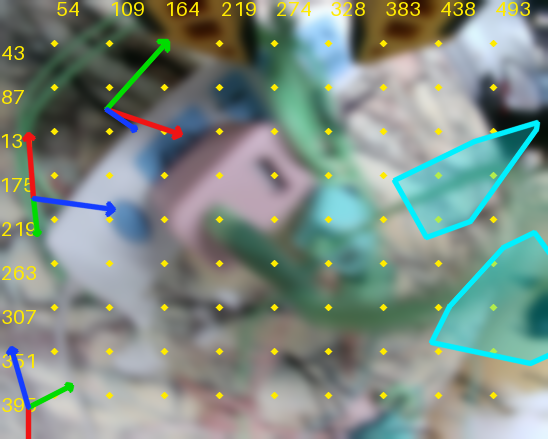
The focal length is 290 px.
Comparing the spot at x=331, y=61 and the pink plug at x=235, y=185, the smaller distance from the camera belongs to the pink plug at x=235, y=185.
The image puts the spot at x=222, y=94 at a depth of 4.2 inches.
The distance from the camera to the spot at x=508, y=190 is 15.4 inches.
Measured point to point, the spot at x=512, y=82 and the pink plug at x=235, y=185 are 19.9 inches apart.
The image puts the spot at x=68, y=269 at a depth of 3.4 inches.
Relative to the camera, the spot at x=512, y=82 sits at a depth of 13.2 inches.
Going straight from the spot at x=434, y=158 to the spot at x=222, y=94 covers 8.3 inches.
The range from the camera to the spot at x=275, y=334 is 7.5 inches.
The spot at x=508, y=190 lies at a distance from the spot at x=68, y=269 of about 21.5 inches.
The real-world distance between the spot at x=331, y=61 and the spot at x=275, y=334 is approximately 6.9 inches.
